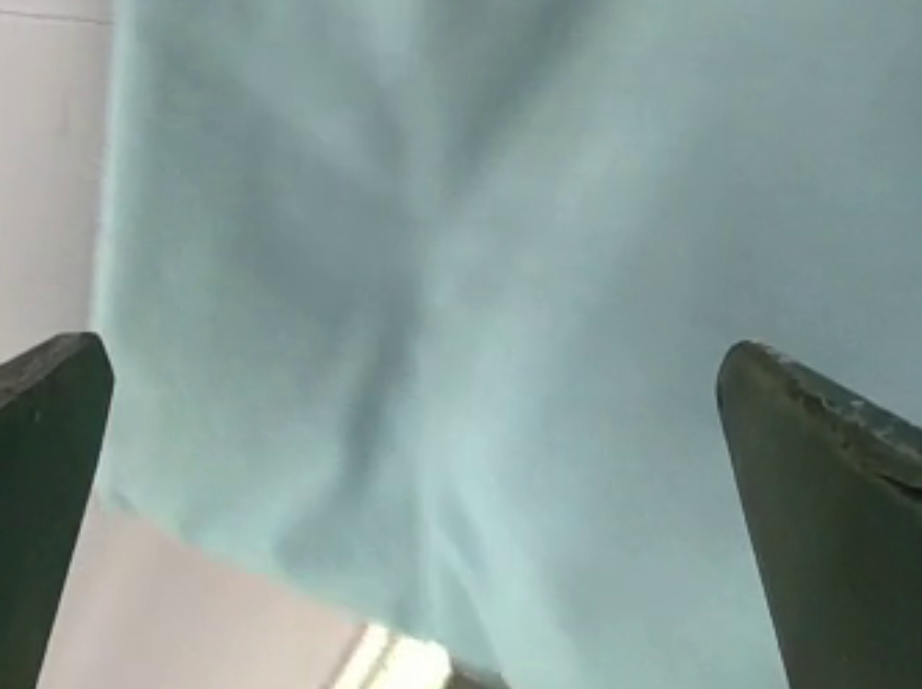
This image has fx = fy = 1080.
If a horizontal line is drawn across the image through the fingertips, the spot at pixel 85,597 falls below it.
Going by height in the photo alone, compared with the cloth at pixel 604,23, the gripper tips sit lower.
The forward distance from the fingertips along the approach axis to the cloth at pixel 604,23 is 7.8 cm.
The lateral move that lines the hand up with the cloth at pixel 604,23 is 3.4 cm right.
